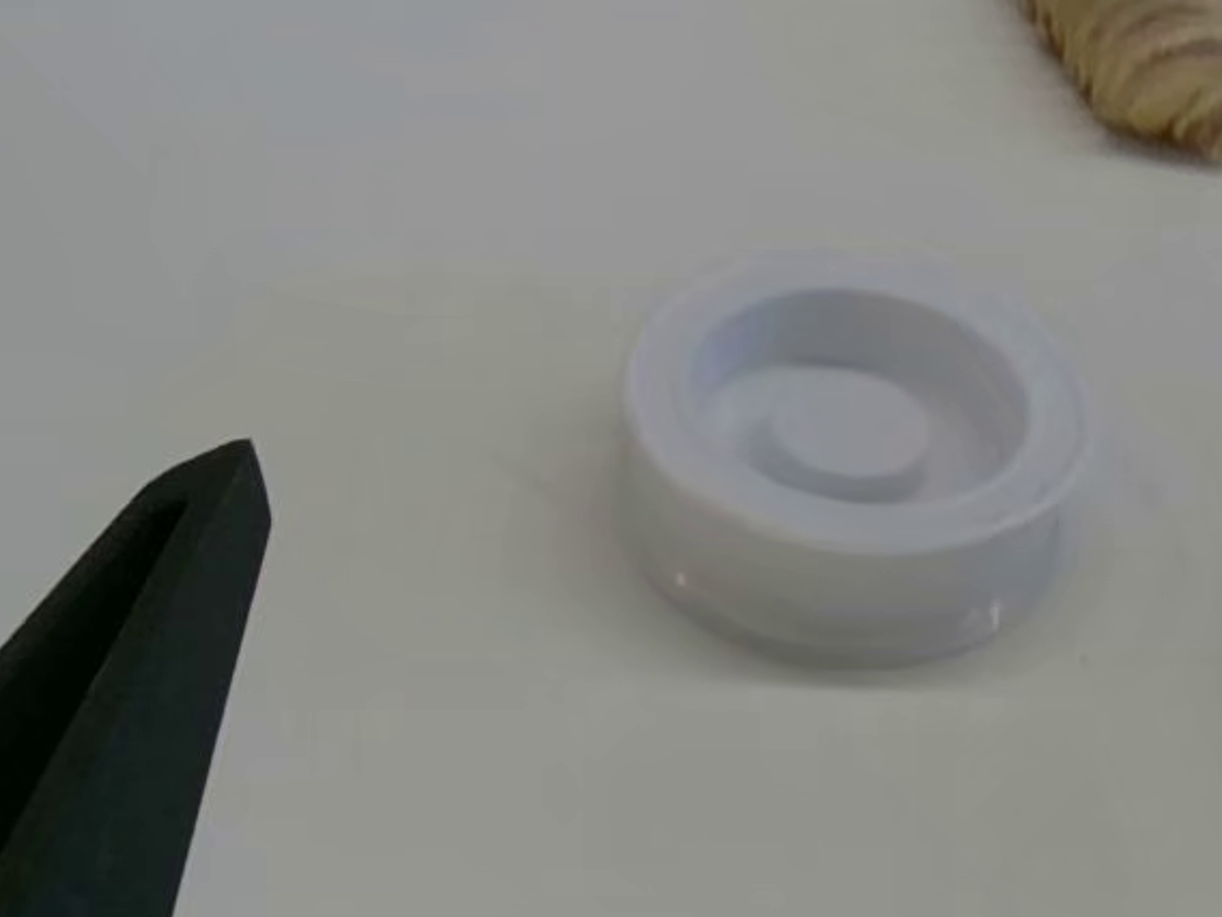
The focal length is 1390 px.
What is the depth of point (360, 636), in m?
0.290
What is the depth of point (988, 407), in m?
0.316
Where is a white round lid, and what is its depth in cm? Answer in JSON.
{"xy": [846, 388], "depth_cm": 33.3}
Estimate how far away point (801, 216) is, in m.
0.419
